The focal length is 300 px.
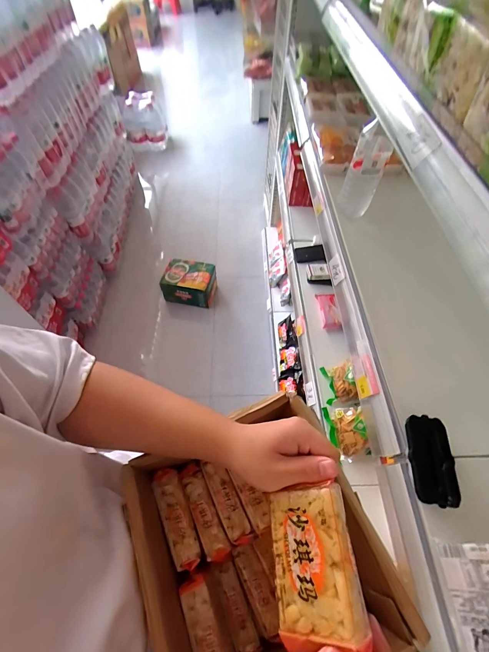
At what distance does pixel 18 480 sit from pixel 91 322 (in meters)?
1.482

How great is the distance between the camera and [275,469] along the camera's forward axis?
29.0 cm

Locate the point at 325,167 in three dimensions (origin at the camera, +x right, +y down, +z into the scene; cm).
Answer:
(20.2, -39.5, 75.6)

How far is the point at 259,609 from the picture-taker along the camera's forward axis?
16.32 inches

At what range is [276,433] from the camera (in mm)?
309

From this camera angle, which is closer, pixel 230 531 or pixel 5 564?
pixel 5 564

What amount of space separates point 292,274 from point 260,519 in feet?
2.974

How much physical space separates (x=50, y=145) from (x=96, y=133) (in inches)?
22.90

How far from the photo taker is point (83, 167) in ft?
5.314

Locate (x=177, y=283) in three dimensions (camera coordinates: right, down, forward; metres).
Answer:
(-0.372, -0.233, 1.682)

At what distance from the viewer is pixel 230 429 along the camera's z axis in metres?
0.332

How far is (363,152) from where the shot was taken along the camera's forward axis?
57.6cm

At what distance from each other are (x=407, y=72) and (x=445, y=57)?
0.103 metres

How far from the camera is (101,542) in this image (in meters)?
0.304

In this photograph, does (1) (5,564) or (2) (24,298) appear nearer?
(1) (5,564)

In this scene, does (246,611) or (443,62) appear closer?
(443,62)

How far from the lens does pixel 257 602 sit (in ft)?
1.371

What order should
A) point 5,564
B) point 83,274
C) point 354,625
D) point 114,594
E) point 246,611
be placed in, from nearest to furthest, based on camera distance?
point 5,564, point 354,625, point 114,594, point 246,611, point 83,274

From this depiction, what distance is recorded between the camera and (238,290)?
1.960 meters

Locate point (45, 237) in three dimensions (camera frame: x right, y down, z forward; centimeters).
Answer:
(-83.8, -37.4, 128.1)

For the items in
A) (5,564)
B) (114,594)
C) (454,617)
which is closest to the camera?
(5,564)

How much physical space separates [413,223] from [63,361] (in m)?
0.696

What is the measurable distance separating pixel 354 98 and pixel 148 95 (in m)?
2.010
